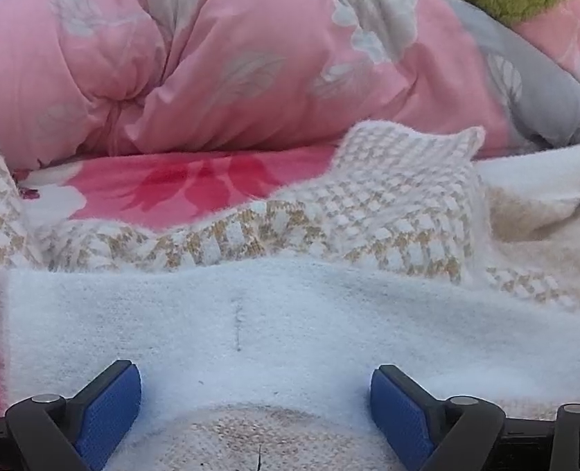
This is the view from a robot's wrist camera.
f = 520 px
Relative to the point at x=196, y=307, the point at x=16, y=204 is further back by 4.4cm.
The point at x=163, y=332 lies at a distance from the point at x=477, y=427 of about 8.9cm.
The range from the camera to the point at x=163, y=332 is 14.0cm.
